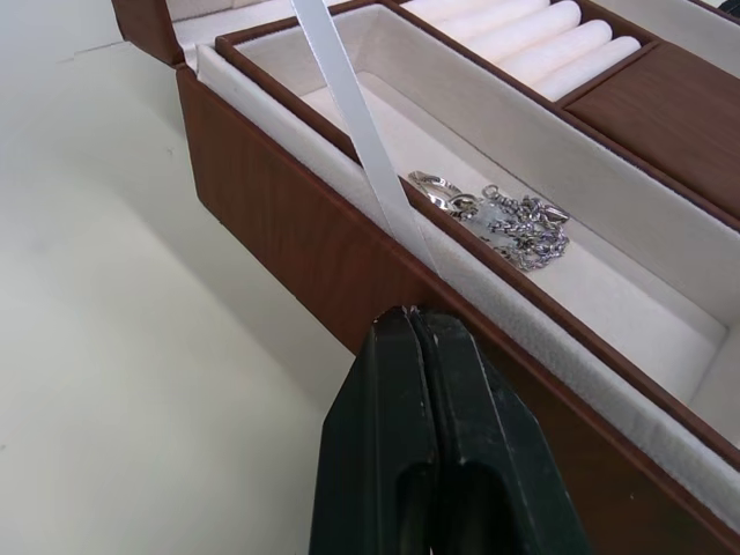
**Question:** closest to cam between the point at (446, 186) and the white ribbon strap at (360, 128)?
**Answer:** the white ribbon strap at (360, 128)

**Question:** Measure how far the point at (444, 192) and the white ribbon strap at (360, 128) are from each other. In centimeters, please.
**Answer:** 5.6cm

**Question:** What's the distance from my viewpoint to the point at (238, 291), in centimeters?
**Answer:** 15.0cm

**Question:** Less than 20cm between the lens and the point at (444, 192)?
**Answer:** yes

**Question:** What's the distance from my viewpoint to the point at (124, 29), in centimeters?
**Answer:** 12.6cm

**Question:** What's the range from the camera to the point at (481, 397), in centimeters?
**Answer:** 6.9cm

